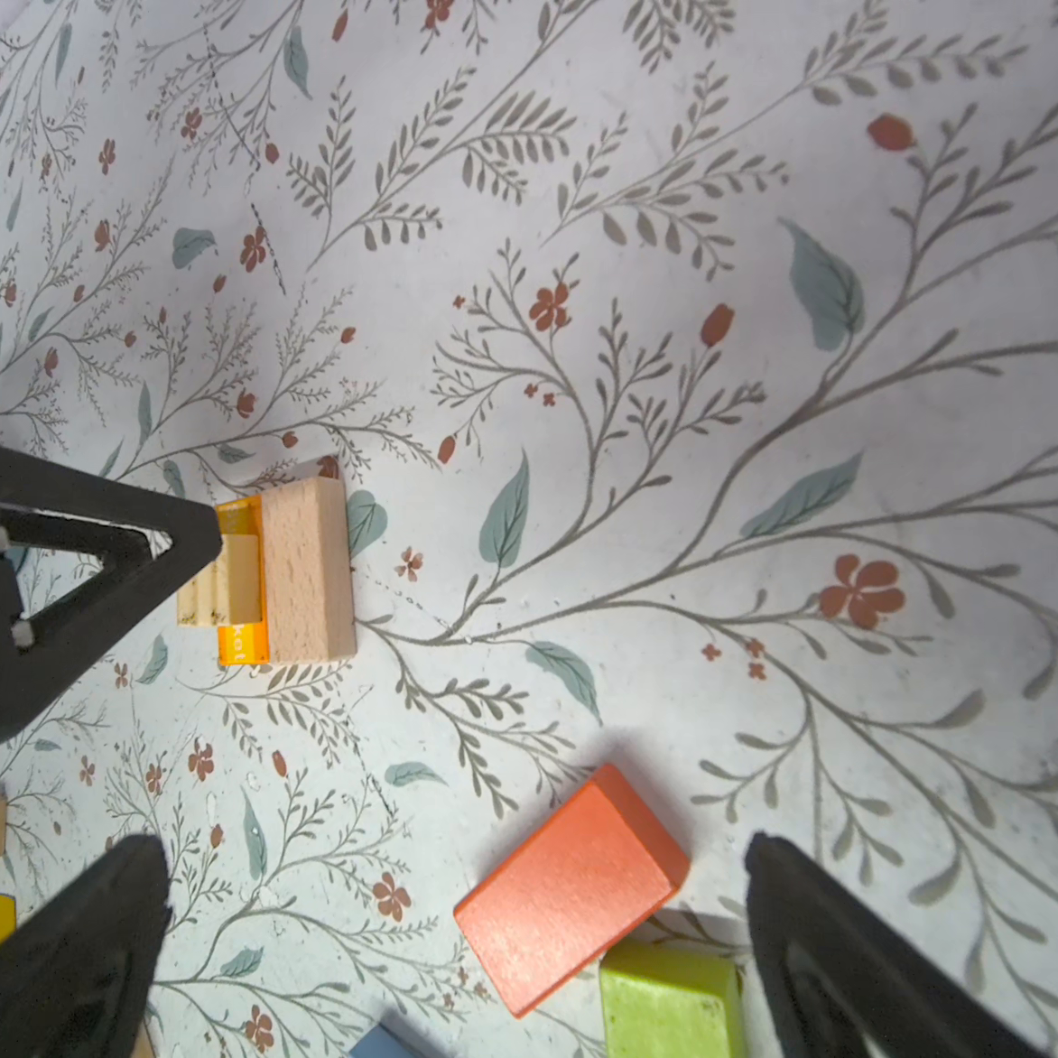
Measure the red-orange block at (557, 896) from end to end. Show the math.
True span ≈ 6.3 cm
Edge pixels: (480, 960), (655, 816)
Span in the image = √((655 − 480)² + (960 − 816)²) = 227 px
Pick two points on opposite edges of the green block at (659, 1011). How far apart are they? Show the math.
True span ≈ 3.2 cm
Edge pixels: (604, 1011), (741, 1011)
Span in the image = 741 − 604 = 137 px
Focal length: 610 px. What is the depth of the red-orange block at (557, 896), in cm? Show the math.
Depth = focal length × true span / span in the image = 610 × 6.3 / 227 = 16.9 cm
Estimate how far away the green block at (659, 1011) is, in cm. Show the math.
Depth = focal length × true span / span in the image = 610 × 3.2 / 137 = 14.2 cm
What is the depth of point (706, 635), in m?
0.153
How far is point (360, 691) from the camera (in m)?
0.212
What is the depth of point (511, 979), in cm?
16.3
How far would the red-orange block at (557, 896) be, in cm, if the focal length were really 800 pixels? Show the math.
Depth = focal length × true span / span in the image = 800 × 6.3 / 227 = 22.2 cm
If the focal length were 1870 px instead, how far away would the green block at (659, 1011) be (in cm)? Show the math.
Depth = focal length × true span / span in the image = 1870 × 3.2 / 137 = 43.7 cm
